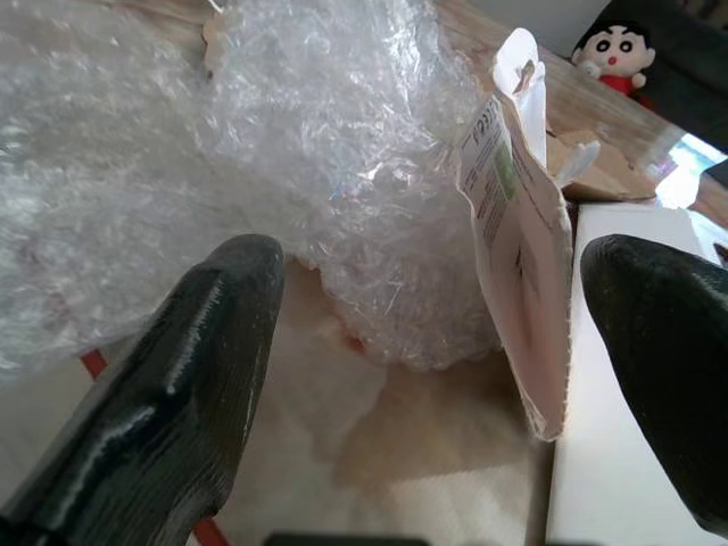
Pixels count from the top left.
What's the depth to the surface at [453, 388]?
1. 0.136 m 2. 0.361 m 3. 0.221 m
1

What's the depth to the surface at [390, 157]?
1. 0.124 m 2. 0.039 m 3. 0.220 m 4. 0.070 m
1

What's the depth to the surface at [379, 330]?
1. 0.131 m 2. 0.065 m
1

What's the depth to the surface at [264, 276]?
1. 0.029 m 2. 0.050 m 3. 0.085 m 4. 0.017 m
3

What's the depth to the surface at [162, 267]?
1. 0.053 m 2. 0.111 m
2

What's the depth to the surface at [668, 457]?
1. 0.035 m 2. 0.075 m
2

